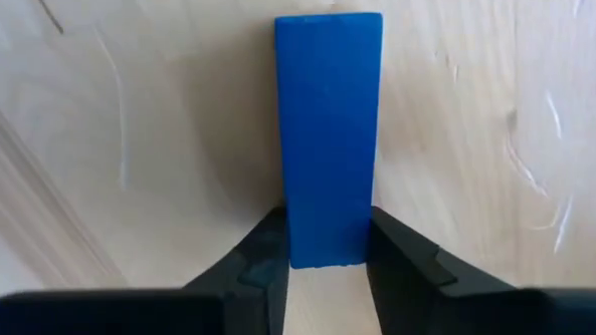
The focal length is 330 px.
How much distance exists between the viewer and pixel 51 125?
0.078 meters

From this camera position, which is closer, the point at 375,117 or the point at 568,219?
the point at 375,117

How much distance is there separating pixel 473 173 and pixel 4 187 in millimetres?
129

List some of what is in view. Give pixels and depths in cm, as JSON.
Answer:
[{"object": "blue block", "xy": [327, 136], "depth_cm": 7.8}, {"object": "pale wooden worktop", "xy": [478, 105], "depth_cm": 8.8}]

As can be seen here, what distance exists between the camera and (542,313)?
39 millimetres

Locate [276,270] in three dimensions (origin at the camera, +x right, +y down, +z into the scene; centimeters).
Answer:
(-0.4, 2.1, 6.5)

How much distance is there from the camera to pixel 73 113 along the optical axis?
0.078 metres

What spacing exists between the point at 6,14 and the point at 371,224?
97mm

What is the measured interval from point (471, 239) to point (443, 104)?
5.0cm

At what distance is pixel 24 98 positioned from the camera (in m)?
0.075

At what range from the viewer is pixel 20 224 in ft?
0.292

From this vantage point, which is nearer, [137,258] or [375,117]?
[375,117]

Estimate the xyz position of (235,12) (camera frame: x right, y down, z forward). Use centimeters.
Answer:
(-1.4, -3.4, 7.2)

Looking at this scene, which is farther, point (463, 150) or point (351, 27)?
point (463, 150)

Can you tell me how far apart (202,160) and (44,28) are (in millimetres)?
44

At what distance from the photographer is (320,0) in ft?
0.238

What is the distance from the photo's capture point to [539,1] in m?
0.078

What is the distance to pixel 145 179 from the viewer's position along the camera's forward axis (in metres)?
0.087
